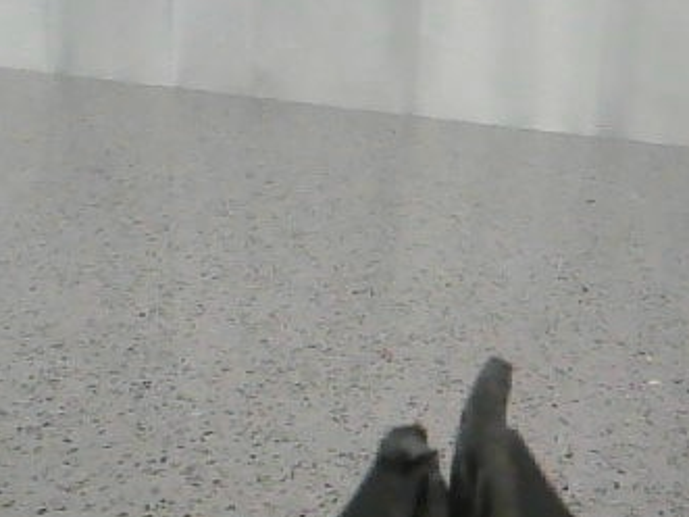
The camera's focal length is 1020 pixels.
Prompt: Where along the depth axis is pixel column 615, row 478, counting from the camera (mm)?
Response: 312mm

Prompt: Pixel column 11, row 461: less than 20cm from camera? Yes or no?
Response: no

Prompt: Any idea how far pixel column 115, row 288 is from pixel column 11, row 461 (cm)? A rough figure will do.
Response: 13cm

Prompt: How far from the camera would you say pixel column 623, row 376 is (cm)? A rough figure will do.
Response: 38cm

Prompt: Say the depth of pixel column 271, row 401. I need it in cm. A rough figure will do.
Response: 35cm

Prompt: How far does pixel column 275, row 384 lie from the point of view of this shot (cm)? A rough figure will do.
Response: 36cm

